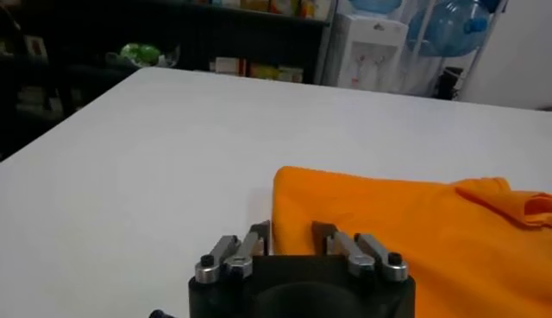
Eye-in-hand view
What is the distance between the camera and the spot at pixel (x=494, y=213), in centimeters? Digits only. 27.7
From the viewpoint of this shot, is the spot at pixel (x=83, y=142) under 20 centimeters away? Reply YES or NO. NO
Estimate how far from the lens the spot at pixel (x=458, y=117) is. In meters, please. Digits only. 0.552
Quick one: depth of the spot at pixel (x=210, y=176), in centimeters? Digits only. 30.4
